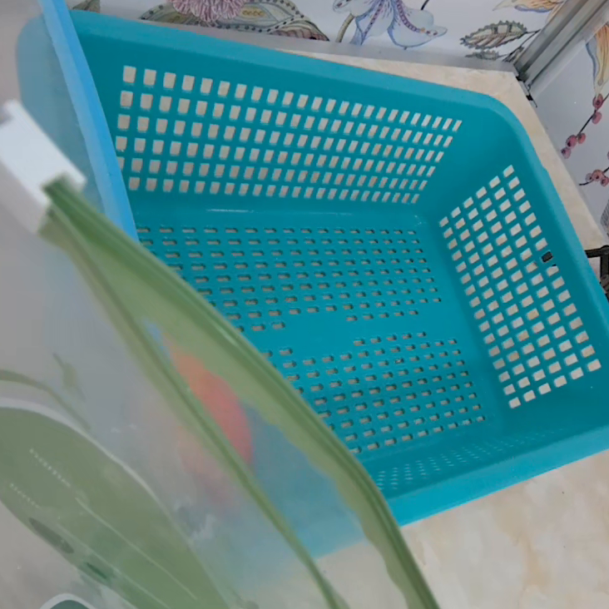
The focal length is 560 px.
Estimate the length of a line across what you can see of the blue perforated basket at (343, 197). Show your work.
True size ≈ 31.6 cm
Opposite edges: (186, 30), (585, 455)
Size in the image = √((585 - 186)² + (455 - 30)²) = 583 px
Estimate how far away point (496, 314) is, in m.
0.45
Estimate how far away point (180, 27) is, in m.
0.47
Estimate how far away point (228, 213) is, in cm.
39.4
